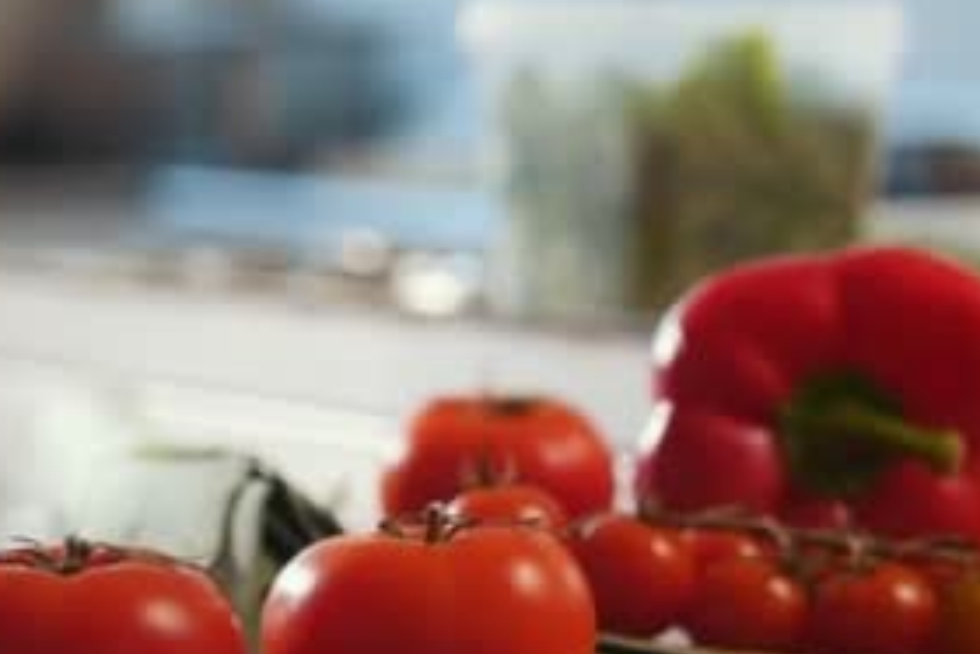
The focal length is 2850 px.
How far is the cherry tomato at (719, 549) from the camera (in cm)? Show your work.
Opposite edges: (686, 550), (764, 541)
Real span ≈ 2.8 cm
Span in the image = √((764 − 686)² + (550 − 541)²) = 79 px
Distance from the camera = focal length × real span / span in the image = 2850 × 2.8 / 79 = 101.0 cm
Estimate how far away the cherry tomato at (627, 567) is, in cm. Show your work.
Opposite edges: (632, 514), (632, 636)
Real span ≈ 4.2 cm
Span in the image = 636 − 514 = 122 px
Distance from the camera = focal length × real span / span in the image = 2850 × 4.2 / 122 = 98.1 cm
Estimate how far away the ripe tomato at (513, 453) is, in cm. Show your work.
Opposite edges: (382, 477), (614, 482)
Real span ≈ 8.8 cm
Span in the image = √((614 − 382)² + (482 − 477)²) = 232 px
Distance from the camera = focal length × real span / span in the image = 2850 × 8.8 / 232 = 108.1 cm
